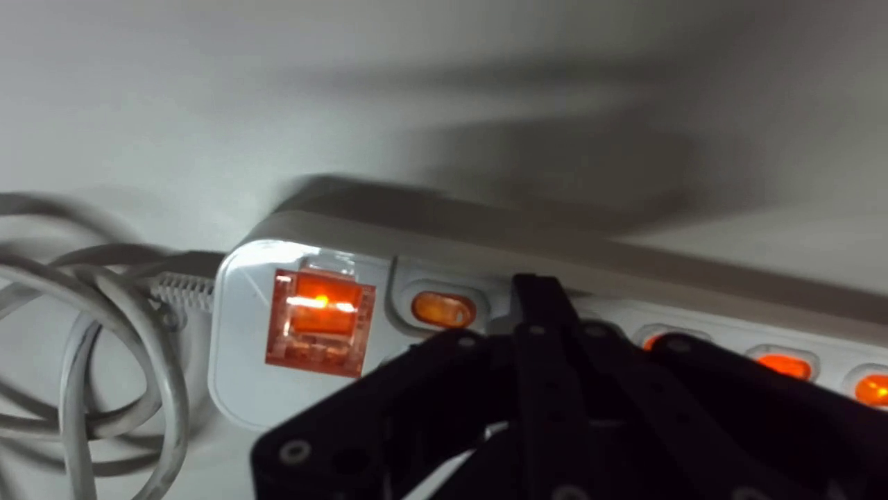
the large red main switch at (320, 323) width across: 3.3 centimeters
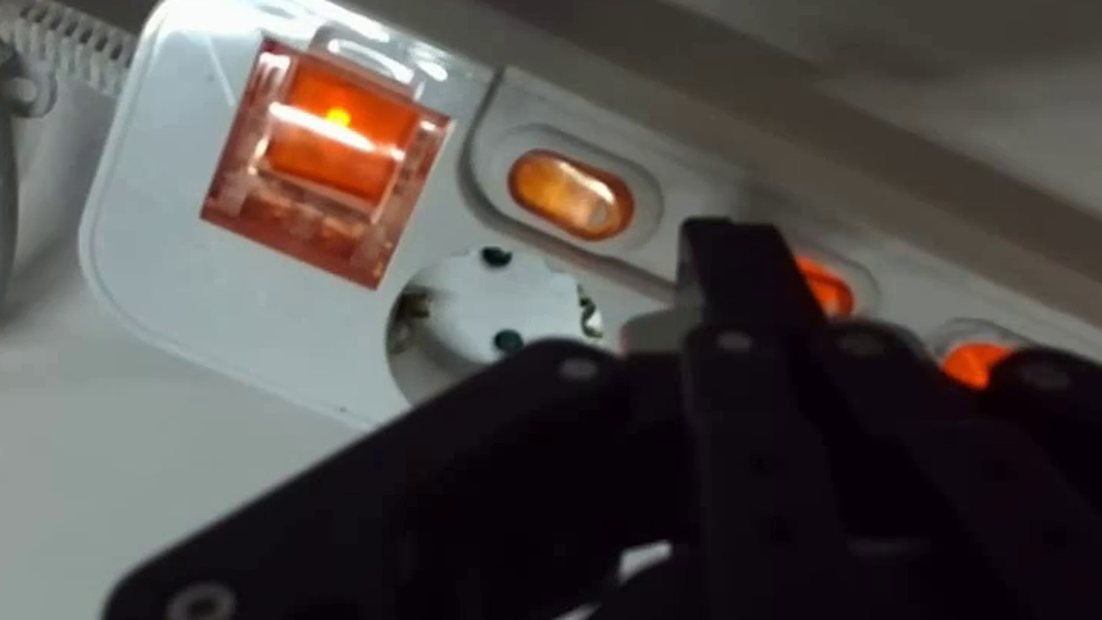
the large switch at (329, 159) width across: 3.3 centimeters
